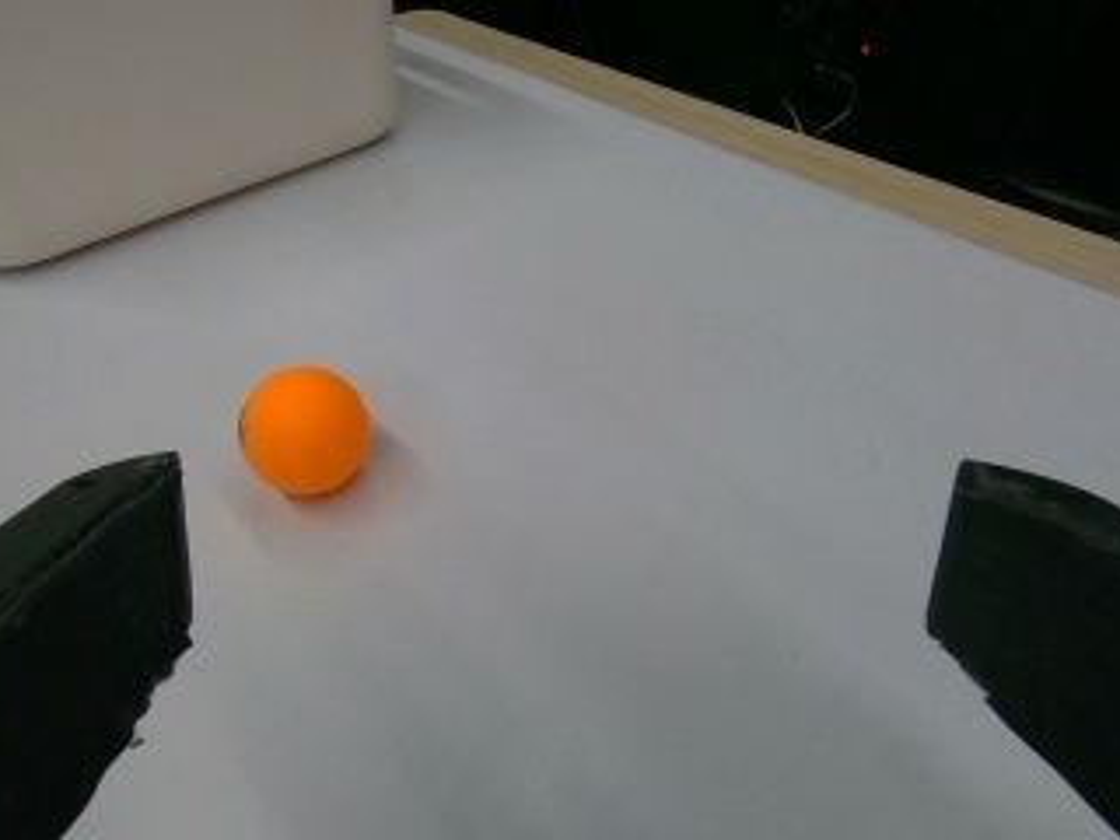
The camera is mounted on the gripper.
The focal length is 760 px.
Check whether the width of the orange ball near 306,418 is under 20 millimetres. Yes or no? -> no
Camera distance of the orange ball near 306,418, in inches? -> Its depth is about 8.7 inches.
